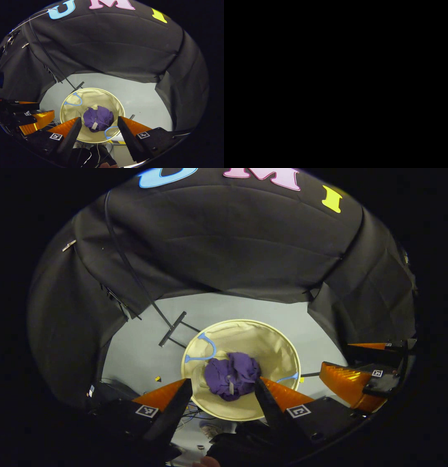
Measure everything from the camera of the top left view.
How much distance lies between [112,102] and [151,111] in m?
0.724

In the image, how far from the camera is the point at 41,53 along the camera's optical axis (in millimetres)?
559

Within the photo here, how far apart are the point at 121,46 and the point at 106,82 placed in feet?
1.781

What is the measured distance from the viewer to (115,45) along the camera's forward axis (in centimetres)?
60.7

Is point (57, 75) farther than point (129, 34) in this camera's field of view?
Yes

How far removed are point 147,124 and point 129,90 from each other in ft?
1.840

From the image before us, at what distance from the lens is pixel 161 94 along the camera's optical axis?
0.924 m

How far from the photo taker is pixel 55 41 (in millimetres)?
493

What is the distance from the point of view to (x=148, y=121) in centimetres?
73.1

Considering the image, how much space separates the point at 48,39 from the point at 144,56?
1086 mm

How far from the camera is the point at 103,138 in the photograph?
0.824 feet

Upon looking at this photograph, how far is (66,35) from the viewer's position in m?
0.453

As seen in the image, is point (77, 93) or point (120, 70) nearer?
point (77, 93)

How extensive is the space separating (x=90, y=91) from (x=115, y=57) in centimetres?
54.0

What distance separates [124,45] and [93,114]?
2.323 ft

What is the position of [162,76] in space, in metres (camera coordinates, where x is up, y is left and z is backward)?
(0.131, -0.788, -0.961)

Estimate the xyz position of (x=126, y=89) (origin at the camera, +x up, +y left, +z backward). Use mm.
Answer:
(-85, -183, -945)

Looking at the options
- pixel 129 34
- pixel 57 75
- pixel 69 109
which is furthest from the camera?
pixel 57 75

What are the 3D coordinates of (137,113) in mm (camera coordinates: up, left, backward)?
(-380, -311, -794)

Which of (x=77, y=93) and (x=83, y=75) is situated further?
(x=83, y=75)

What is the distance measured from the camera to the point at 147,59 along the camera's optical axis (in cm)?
73.9

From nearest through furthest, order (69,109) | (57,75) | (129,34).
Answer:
(69,109), (129,34), (57,75)

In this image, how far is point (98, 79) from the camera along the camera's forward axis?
0.969m
